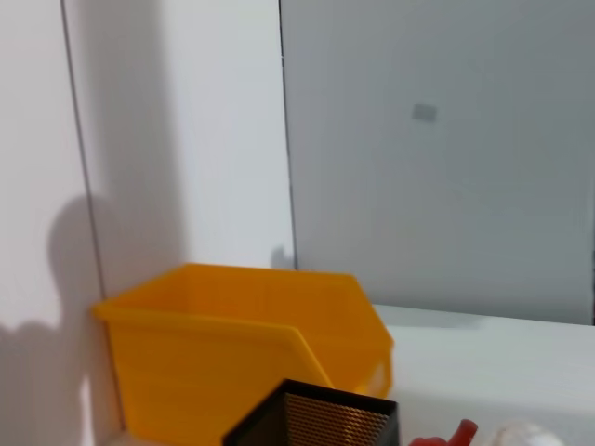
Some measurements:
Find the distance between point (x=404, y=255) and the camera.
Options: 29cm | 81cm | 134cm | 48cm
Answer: 81cm
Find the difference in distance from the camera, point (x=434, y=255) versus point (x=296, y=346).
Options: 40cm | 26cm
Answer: 40cm
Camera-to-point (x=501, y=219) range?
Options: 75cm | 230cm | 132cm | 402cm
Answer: 75cm
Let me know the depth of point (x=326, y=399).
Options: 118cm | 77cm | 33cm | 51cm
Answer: 33cm
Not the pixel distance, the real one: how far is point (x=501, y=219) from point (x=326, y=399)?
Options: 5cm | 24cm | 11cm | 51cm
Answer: 51cm
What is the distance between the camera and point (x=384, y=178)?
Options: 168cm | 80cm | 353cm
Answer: 80cm
